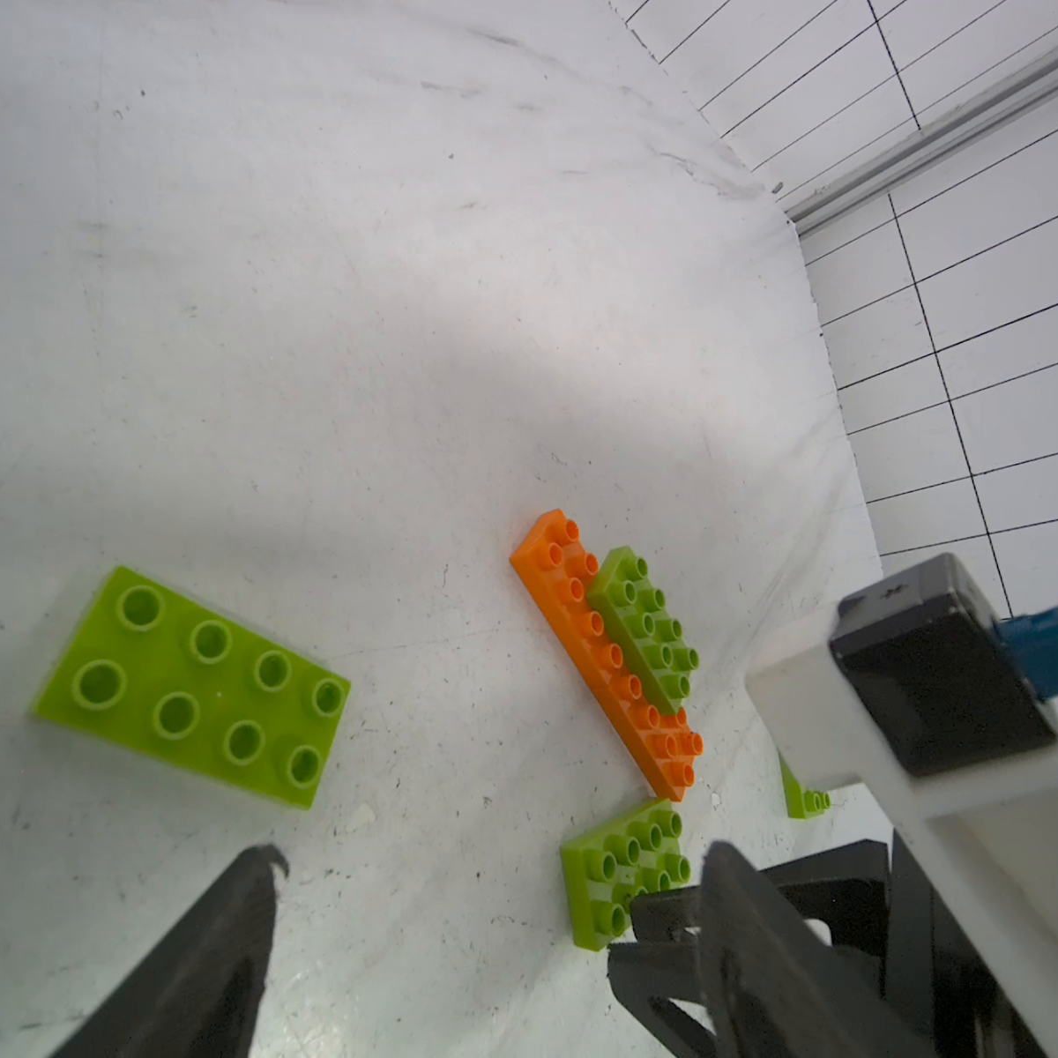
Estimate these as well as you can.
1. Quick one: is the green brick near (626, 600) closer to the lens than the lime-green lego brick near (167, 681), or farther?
farther
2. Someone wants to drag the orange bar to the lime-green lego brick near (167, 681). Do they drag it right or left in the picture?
left
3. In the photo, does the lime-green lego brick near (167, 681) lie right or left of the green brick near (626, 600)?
left
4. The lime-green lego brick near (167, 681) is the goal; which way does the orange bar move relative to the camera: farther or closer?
closer
